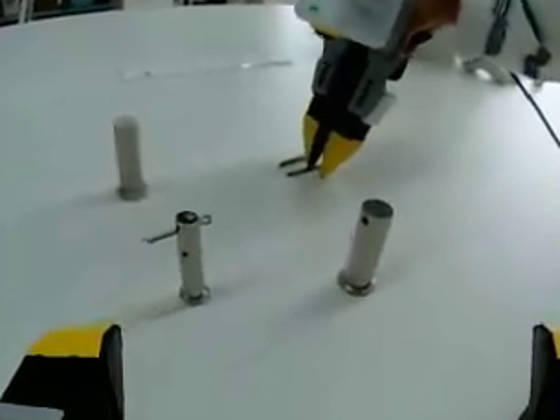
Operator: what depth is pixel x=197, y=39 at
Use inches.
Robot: It's 28 in away.
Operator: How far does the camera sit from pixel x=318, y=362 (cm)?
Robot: About 21 cm.
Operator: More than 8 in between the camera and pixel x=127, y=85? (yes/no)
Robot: yes
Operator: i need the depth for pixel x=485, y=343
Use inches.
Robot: It's 9 in away.
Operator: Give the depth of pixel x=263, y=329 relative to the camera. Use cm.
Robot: It's 23 cm away.
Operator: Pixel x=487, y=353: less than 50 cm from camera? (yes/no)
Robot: yes
